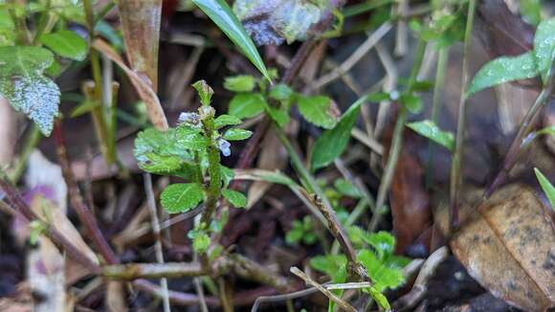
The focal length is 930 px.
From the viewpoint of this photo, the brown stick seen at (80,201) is 32.9 centimetres away.
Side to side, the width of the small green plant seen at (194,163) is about 3.5 centimetres.
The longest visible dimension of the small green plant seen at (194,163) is 5.0 centimetres.
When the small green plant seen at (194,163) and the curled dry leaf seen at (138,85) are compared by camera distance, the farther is the curled dry leaf.
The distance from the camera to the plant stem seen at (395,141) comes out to 35.1 centimetres.
